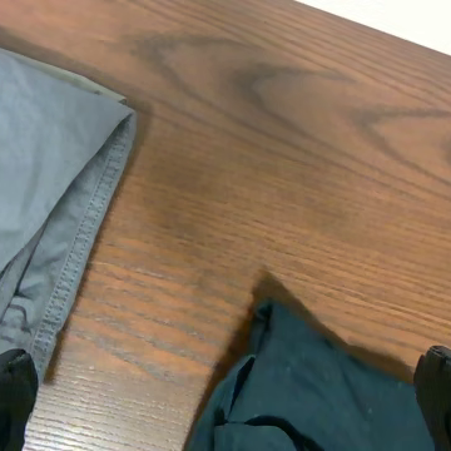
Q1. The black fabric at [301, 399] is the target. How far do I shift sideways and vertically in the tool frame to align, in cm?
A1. 5.5 cm to the right, then 17.4 cm down

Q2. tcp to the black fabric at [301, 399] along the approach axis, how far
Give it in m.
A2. 0.142 m

